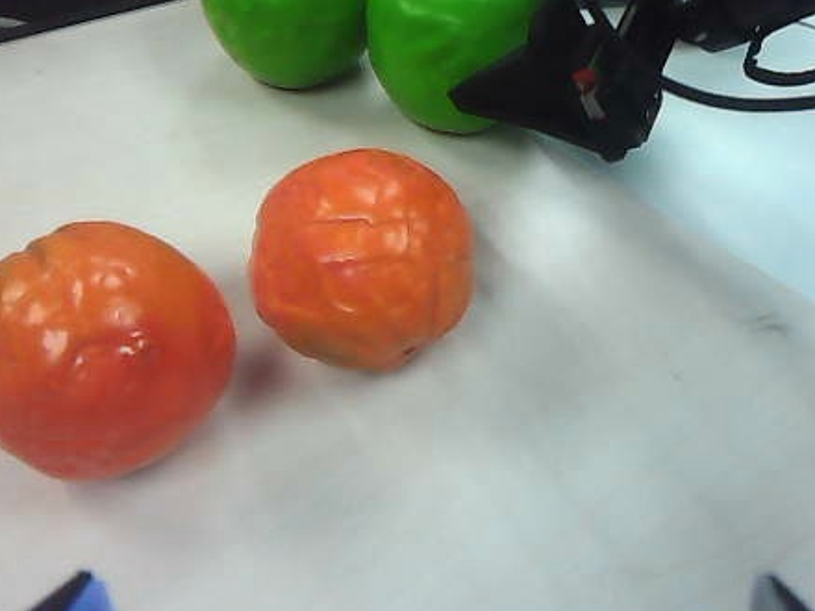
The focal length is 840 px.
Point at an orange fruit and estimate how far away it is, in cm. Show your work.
Position in the image: (93, 345)
Edges: (3, 262), (182, 441)
Span in the image = sqrt((182 - 3)**2 + (441 - 262)**2) = 253 px
Actual span ~ 7.2 cm
Depth = focal length * actual span / span in the image = 840 * 7.2 / 253 = 23.9 cm
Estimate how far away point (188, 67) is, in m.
0.409
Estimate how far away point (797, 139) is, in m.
0.409
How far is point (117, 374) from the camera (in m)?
0.229
